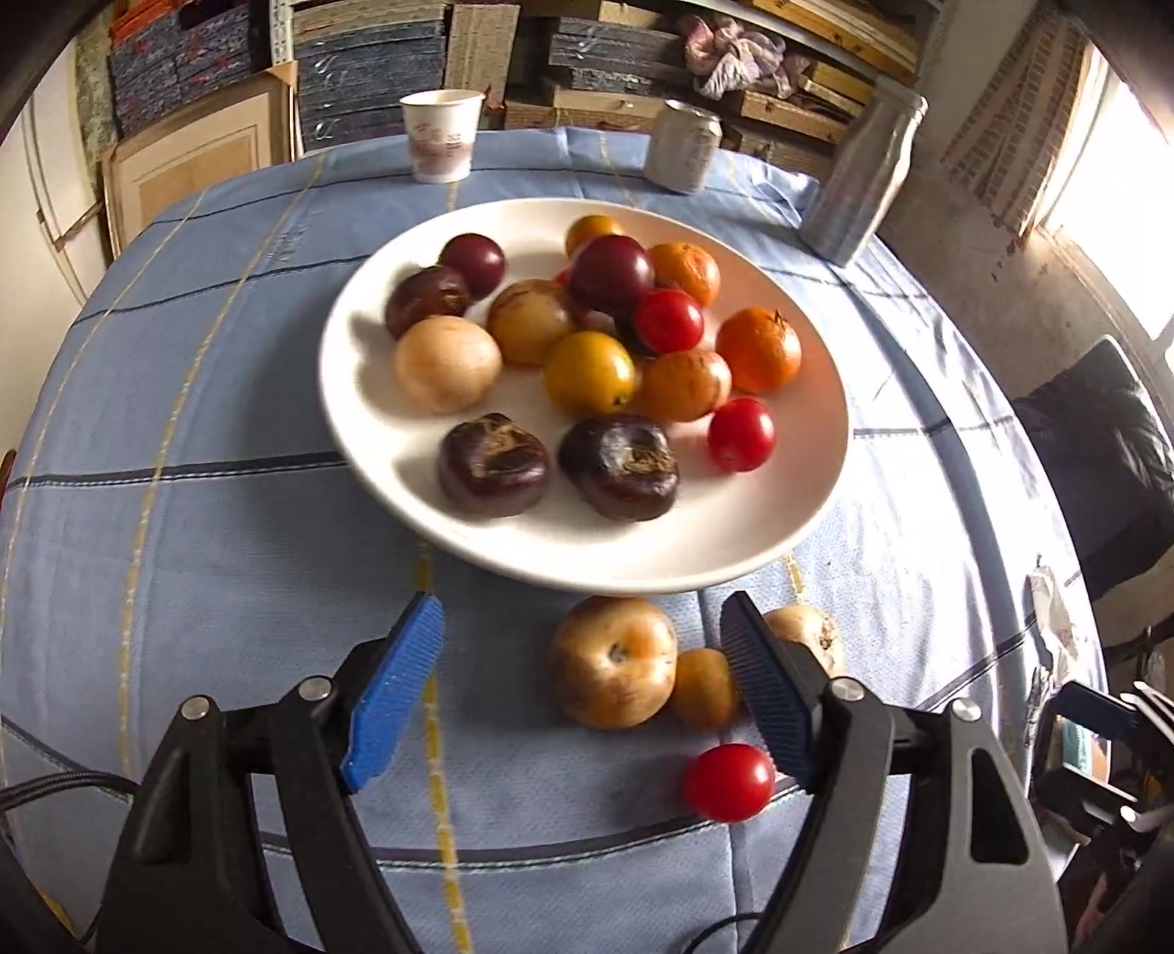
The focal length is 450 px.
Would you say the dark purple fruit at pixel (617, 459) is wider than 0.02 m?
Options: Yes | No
Yes

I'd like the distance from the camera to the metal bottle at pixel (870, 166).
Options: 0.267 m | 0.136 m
0.267 m

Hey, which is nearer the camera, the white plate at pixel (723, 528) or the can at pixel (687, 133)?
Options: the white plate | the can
the white plate

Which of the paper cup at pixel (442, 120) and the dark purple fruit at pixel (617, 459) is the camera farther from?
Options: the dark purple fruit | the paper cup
the paper cup

